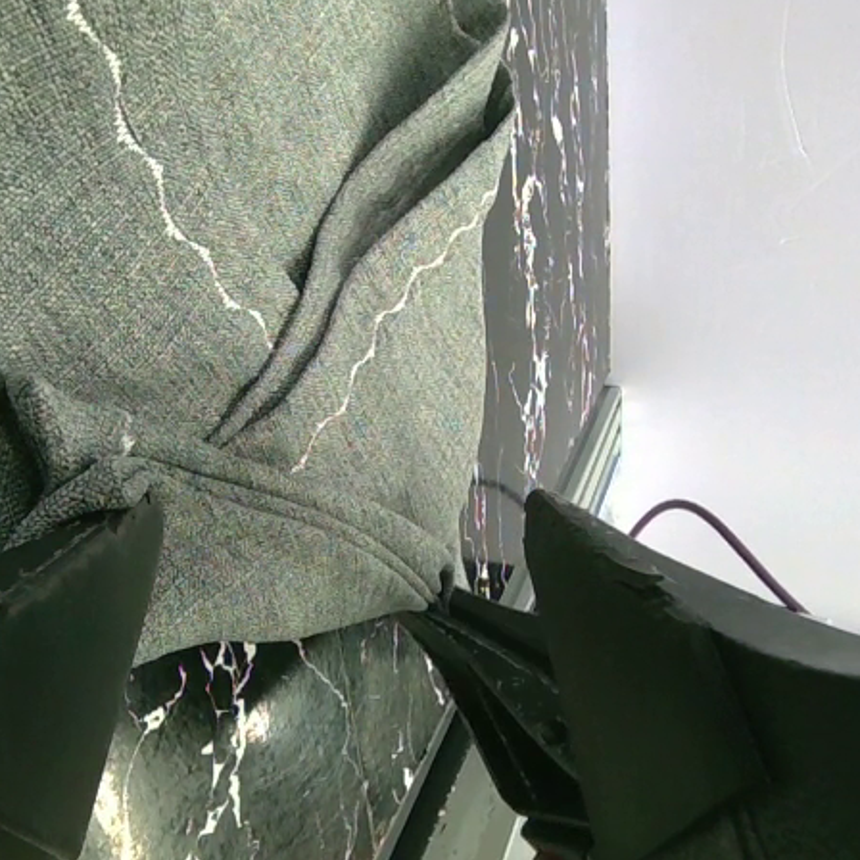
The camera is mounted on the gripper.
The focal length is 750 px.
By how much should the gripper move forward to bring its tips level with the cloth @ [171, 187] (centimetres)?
Close to 5.9 cm.
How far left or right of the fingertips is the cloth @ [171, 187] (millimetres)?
About 36 mm to the left.
